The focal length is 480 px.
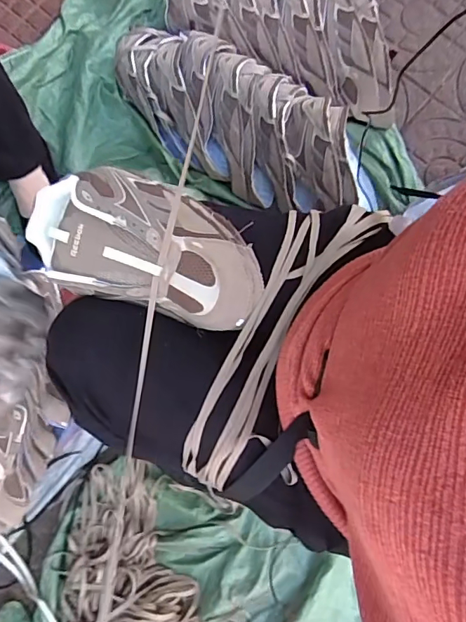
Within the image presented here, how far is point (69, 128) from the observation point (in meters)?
0.92

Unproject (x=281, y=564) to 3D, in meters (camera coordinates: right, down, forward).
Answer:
(0.083, 0.430, 0.817)

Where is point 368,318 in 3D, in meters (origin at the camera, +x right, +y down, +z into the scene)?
(0.092, 0.005, 0.324)

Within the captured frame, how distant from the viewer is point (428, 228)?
277 millimetres

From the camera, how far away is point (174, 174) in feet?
2.93

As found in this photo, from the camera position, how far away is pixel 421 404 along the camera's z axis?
0.24 metres

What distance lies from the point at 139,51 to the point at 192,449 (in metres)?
0.67

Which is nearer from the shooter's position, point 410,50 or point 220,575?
point 220,575

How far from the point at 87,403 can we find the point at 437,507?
389mm

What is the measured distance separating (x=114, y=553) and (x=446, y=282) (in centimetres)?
73.9

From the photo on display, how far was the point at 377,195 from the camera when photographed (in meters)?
0.91

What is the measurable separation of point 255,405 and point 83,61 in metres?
0.76

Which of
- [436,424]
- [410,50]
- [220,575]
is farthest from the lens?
[410,50]

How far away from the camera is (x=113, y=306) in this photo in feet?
1.76

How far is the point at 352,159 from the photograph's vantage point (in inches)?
36.04

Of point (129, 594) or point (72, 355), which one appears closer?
point (72, 355)

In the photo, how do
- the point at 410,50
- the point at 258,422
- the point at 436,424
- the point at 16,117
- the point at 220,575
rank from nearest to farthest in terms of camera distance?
1. the point at 436,424
2. the point at 258,422
3. the point at 16,117
4. the point at 220,575
5. the point at 410,50

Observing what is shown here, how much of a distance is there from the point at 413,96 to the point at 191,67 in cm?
44.8

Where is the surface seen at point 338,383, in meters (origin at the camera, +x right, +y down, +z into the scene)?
(0.075, 0.051, 0.337)

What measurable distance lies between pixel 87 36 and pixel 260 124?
401mm

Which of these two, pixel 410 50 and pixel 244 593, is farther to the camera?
pixel 410 50

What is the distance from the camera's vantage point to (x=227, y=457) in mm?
484

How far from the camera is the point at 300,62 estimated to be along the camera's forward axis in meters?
0.85
